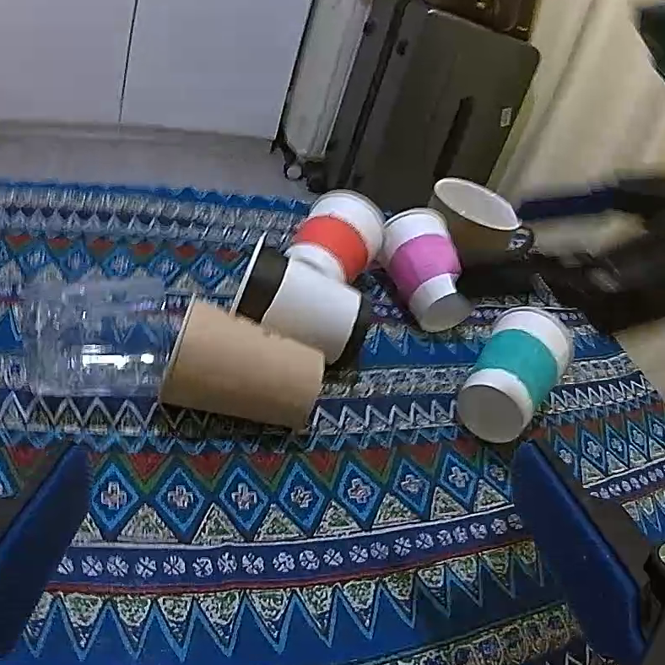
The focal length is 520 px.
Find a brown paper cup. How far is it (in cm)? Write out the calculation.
Pixel: (225, 366)
Edge pixels: (173, 347), (316, 399)
Apparent size = √((316 - 173)² + (399 - 347)²) = 152 px
True size ≈ 8.5 cm
Distance = focal length · true size / apparent size = 520 · 8.5 / 152 = 29.1 cm
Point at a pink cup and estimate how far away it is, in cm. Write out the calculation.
Pixel: (418, 256)
Edge pixels: (402, 213), (447, 329)
Apparent size = √((447 - 402)² + (329 - 213)²) = 124 px
True size ≈ 10.9 cm
Distance = focal length · true size / apparent size = 520 · 10.9 / 124 = 45.7 cm
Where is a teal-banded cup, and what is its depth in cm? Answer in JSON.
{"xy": [525, 359], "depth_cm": 34.3}
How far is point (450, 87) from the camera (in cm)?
108.0
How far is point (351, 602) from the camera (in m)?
0.242
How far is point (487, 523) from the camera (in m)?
0.300
